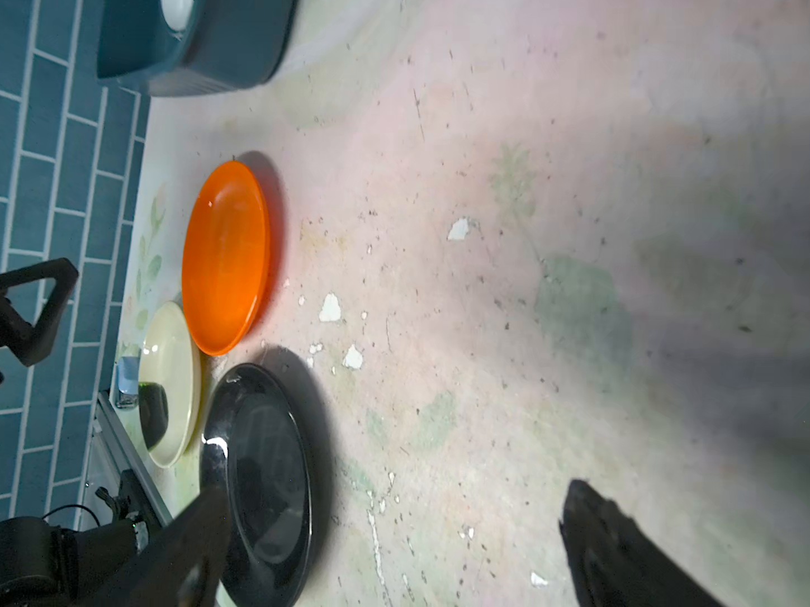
(1) Sideways move to line up with the cream plate at 172,384, please. (Unit: millimetres) Reply in plain English.
Solution: Just about 227 mm left.
(2) How far left or right should I steer the arm to line up with the black plate at 267,482 (millimetres)? Reply in plain English.
Solution: Around 83 mm left.
